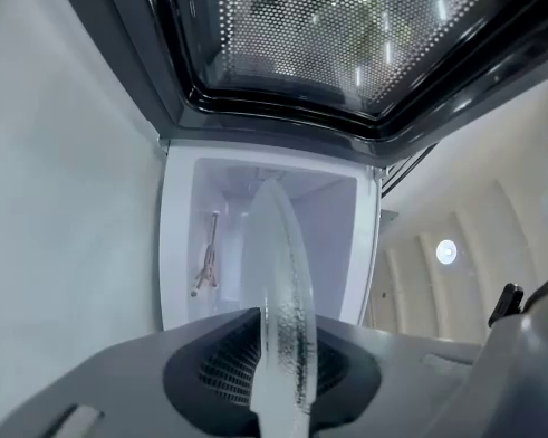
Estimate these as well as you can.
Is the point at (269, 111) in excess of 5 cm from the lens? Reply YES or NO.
YES.
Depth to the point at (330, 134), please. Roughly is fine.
Roughly 12 cm.
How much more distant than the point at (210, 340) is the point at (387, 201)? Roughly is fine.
Roughly 326 cm.
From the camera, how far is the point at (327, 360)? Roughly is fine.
Roughly 6 cm.
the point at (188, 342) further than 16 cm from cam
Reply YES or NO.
NO.
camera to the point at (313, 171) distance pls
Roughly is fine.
Roughly 17 cm.
